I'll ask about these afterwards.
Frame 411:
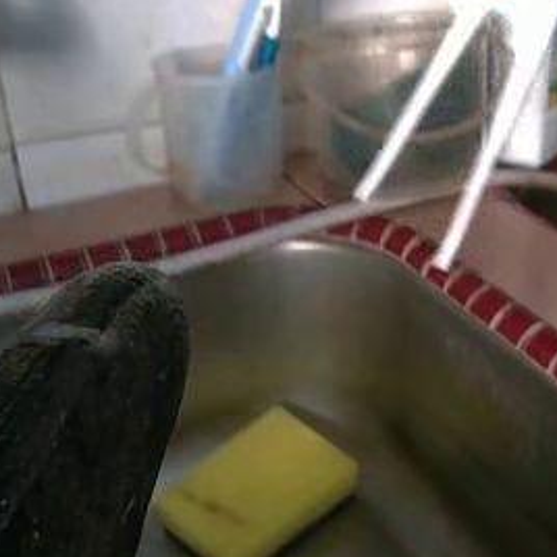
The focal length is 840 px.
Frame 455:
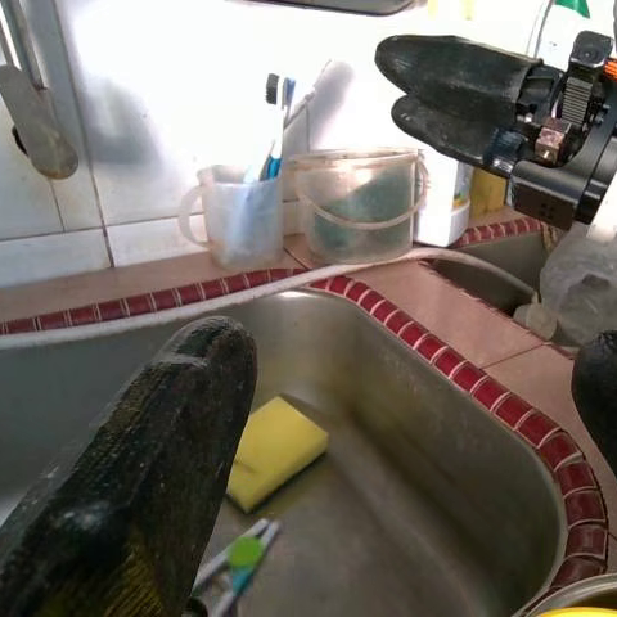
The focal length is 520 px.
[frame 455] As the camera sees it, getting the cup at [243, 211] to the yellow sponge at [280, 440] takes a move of 26 millimeters to the right, 196 millimeters down and 24 millimeters forward.
